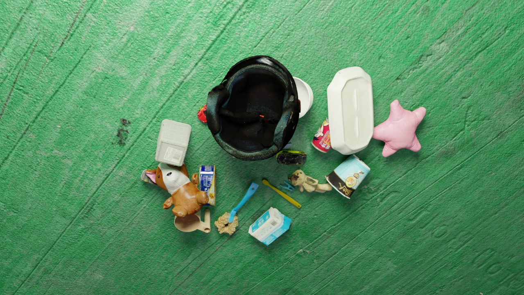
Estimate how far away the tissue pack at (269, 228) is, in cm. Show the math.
Edges: (256, 239), (283, 214)
Physical size across the line of sight ≈ 13.1 cm
Apparent size = √((283 - 256)² + (239 - 214)²) = 37 px
Focal length ≈ 380 px
Distance from the camera = focal length · physical size / apparent size = 380 · 13.1 / 37 = 134.5 cm
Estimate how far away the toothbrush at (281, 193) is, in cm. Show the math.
Edges: (262, 179), (300, 207)
Physical size across the line of sight ≈ 16.4 cm
Apparent size = √((300 - 262)² + (207 - 179)²) = 47 px
Distance from the camera = focal length · physical size / apparent size = 380 · 16.4 / 47 = 132.6 cm
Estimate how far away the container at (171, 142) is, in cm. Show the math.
Edges: (177, 121), (167, 164)
Physical size across the line of sight ≈ 12.7 cm
Apparent size = √((177 - 167)² + (164 - 121)²) = 44 px
Distance from the camera = focal length · physical size / apparent size = 380 · 12.7 / 44 = 109.7 cm
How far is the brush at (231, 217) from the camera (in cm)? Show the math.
Edges: (258, 186), (218, 229)
Physical size across the line of sight ≈ 20.4 cm
Apparent size = √((258 - 218)² + (229 - 186)²) = 59 px
Distance from the camera = focal length · physical size / apparent size = 380 · 20.4 / 59 = 131.4 cm
